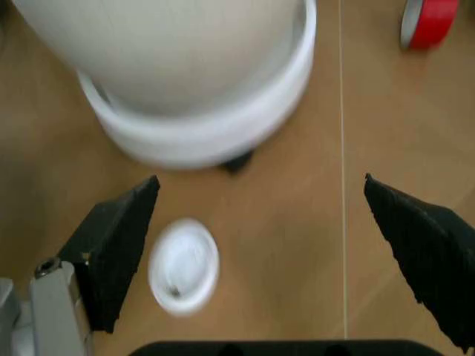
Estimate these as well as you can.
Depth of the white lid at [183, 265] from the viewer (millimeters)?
About 333 millimeters
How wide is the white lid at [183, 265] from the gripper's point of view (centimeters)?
About 9.9 centimeters
